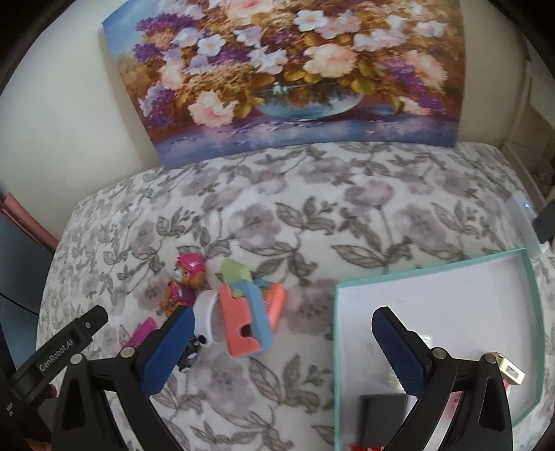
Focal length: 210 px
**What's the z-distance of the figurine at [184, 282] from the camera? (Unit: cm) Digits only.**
22.5

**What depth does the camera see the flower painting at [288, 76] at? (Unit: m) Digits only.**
0.244

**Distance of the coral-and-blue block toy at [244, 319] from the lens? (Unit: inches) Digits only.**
7.0

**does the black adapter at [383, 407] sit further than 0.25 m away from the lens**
no

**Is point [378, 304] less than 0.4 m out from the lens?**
yes

